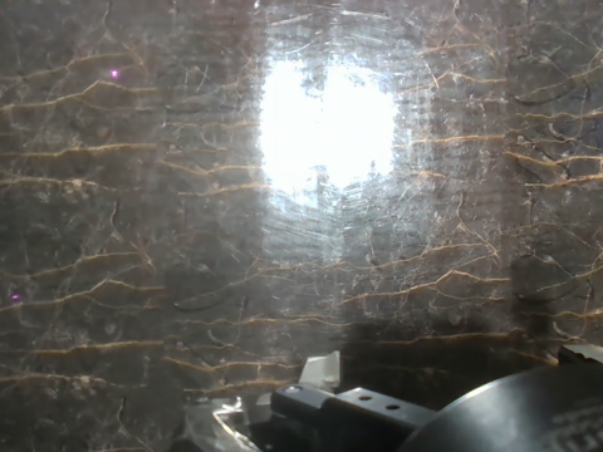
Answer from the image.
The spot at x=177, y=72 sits 42.9 cm from the camera.
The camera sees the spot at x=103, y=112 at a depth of 43.4 cm.
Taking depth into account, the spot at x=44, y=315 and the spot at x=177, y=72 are 20.6 cm apart.
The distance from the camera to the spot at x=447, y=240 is 41.5 cm.
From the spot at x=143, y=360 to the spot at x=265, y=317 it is 9.6 cm.
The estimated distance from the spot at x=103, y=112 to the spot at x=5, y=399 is 22.6 cm.
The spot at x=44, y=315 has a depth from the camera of 44.0 cm.
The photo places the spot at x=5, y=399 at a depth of 44.4 cm.
